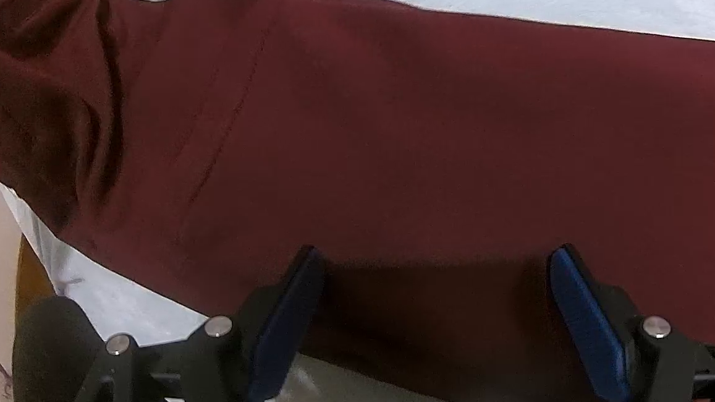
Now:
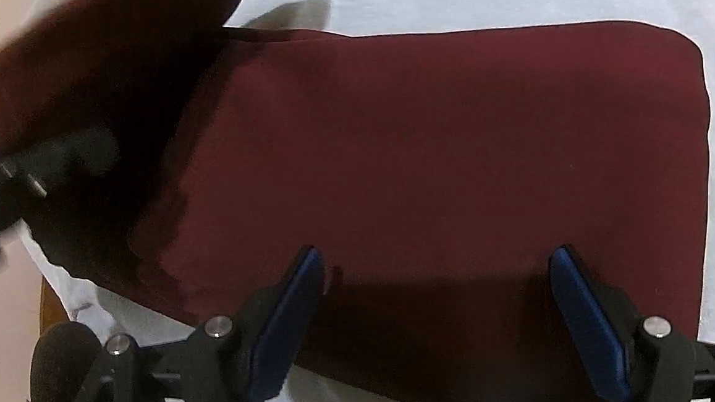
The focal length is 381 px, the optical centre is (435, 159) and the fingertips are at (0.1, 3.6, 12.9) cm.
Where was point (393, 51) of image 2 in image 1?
[466, 30]
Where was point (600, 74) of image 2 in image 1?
[694, 89]
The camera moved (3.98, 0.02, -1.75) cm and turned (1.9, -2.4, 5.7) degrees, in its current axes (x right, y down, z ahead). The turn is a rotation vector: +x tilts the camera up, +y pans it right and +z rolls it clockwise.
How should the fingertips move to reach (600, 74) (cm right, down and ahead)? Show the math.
Match in image 1: (694, 89)
Lens distortion: too large to triangulate
Depth ≈ 14.0 cm
Right of the camera ≈ 6.6 cm
Down from the camera ≈ -3.4 cm
Offset = (right, down, depth) − fingertips = (6.6, -3.4, 14.0) − (0.1, 3.6, 12.9) = (6.5, -7.0, 1.1) cm
Would closing now pinch that exact spot? no
